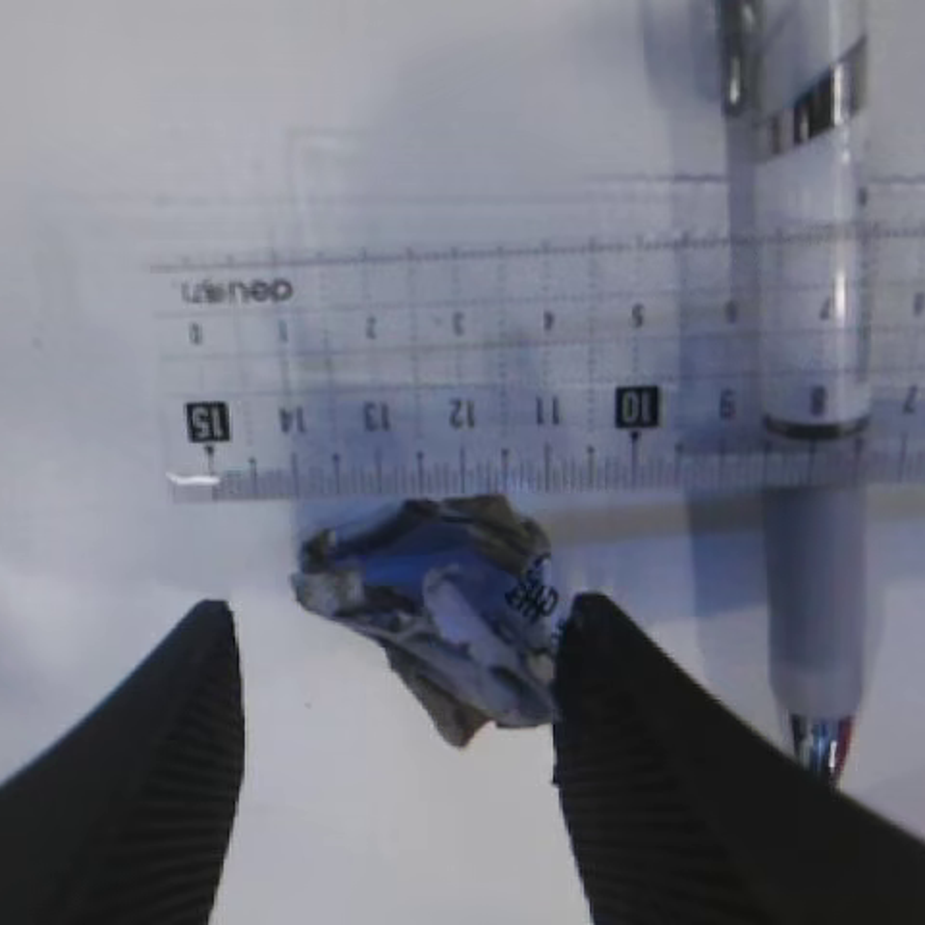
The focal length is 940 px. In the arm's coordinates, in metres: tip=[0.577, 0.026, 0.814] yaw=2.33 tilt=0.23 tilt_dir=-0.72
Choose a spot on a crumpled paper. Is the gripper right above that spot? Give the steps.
Crumpled paper: at (436, 607)
Spot straight below the gripper: (391, 623)
Offset right in the picture: about 0.006 m
Offset up in the picture: about 0.004 m
Picture right, in the arm's axes = (cos(yaw), sin(yaw)) = (cos(2.33), sin(2.33)) = (-0.688, 0.725)
Picture up, in the arm's axes = (-sin(yaw), cos(yaw)) = (-0.725, -0.688)
Move = offset right * picture right + offset up * picture up = 0.006 * (-0.688, 0.725) + 0.004 * (-0.725, -0.688) = (-0.007, 0.002) m
New position = tip + move = (0.577, 0.026) + (-0.007, 0.002) = (0.570, 0.028) m
Length of the move = sqrt((-0.007)^2 + 0.002^2) = 0.007 m
Lined up (within 0.02 m)? 0.007 < 0.02, so yes
